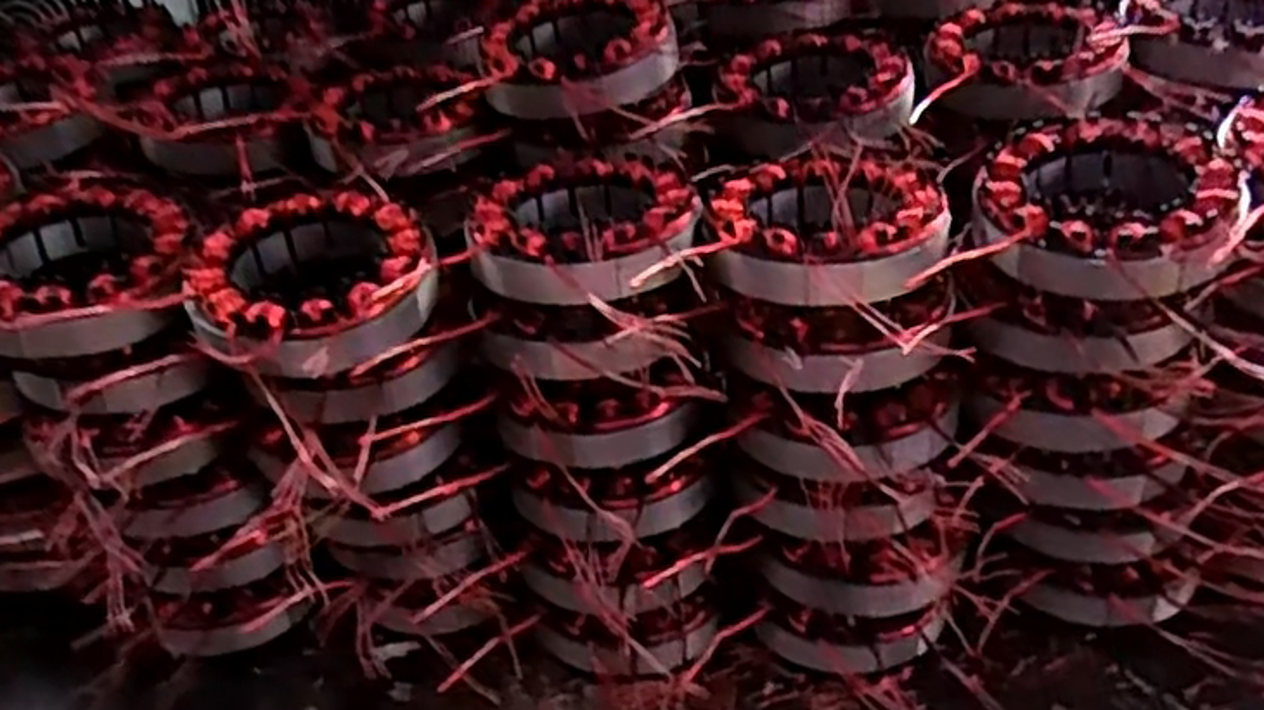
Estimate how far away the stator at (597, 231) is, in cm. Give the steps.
Opposite edges: (467, 240), (700, 211)
Physical size ≈ 8.8 cm
Apparent size = √((700 − 467)² + (240 − 211)²) = 235 px
Focal length ≈ 1110 px
Distance = focal length × physical size ÷ apparent size = 1110 × 8.8 ÷ 235 = 41.6 cm
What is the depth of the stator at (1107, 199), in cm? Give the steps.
Opposite edges: (973, 209), (1240, 209)
Physical size ≈ 9.6 cm
Apparent size = 1240 − 973 = 267 px
Distance = focal length × physical size ÷ apparent size = 1110 × 9.6 ÷ 267 = 39.9 cm
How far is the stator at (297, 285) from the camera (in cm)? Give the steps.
Opposite edges: (184, 283), (438, 283)
Physical size ≈ 9.3 cm
Apparent size = 438 − 184 = 254 px
Distance = focal length × physical size ÷ apparent size = 1110 × 9.3 ÷ 254 = 40.6 cm
